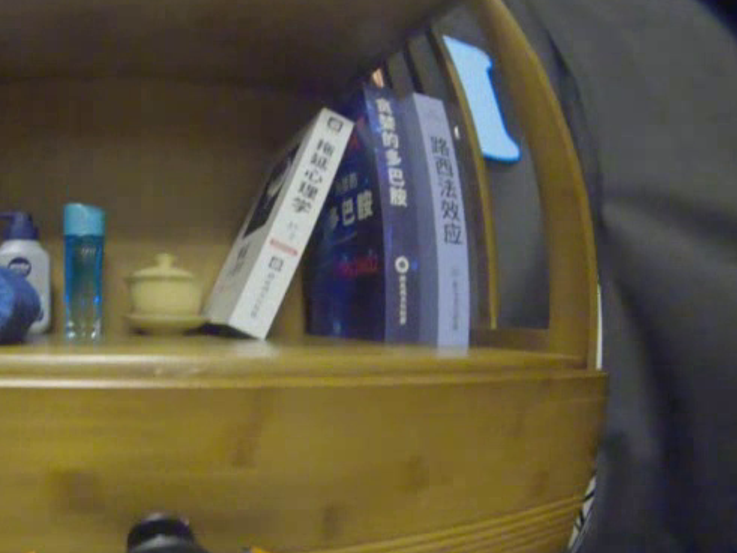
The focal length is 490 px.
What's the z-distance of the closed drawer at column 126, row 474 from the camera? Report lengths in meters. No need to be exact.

The depth is 0.16 meters.

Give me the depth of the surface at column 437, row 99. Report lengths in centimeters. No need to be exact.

I'd estimate 46 centimeters.

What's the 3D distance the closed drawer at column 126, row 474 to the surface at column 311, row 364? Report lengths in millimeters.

Around 97 millimeters, point to point.

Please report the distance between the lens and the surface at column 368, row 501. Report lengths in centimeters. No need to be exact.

It's 21 centimeters away.

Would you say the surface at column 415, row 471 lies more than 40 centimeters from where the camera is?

no

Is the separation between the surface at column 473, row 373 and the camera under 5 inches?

no

